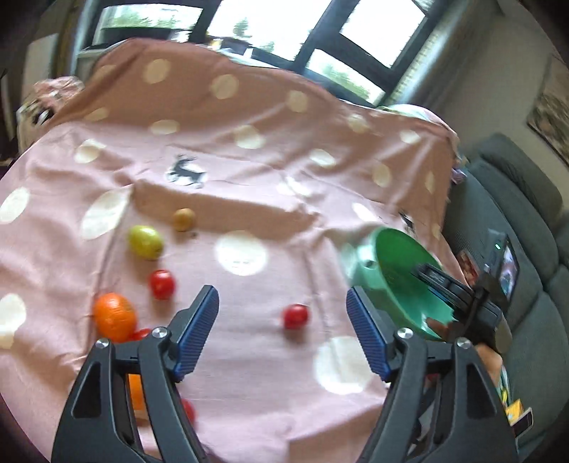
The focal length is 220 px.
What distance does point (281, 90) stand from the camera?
480 mm

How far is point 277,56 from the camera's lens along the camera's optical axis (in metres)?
0.908

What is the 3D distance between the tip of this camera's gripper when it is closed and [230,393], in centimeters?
11.6

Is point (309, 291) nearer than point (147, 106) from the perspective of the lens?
Yes

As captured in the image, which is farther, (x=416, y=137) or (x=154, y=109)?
(x=416, y=137)

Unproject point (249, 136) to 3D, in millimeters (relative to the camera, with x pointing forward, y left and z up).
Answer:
(443, 80, 213)

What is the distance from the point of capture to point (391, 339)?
7.1 cm

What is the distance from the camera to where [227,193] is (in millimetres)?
286

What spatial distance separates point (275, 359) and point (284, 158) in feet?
1.311

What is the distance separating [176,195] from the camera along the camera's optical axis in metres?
0.247

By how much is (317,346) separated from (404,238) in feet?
0.766

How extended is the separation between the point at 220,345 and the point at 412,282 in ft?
1.048

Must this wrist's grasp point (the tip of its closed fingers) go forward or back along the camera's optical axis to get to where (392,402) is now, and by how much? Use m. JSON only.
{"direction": "back", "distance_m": 0.088}

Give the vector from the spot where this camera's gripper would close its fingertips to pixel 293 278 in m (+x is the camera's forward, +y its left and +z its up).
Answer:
(0.140, -0.011, -0.022)

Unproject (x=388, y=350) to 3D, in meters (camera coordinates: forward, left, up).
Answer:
(0.067, -0.039, -0.044)

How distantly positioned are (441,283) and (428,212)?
0.518m

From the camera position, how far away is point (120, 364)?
0.181 ft

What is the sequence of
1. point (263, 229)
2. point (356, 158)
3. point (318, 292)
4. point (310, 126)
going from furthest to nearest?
1. point (356, 158)
2. point (310, 126)
3. point (263, 229)
4. point (318, 292)

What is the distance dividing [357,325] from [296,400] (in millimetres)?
132

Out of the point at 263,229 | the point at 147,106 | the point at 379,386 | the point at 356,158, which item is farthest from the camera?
the point at 356,158

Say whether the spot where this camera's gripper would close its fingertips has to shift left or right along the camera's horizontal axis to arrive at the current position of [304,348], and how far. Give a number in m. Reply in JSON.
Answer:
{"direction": "right", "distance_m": 0.020}

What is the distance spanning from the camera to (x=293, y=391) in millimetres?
168

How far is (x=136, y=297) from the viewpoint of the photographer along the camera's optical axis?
6.65 inches

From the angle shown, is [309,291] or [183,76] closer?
[309,291]

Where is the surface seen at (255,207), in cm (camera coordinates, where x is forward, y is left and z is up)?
(29.5, 4.0, 3.5)

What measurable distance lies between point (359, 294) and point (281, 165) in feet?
1.278

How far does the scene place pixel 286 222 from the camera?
312mm
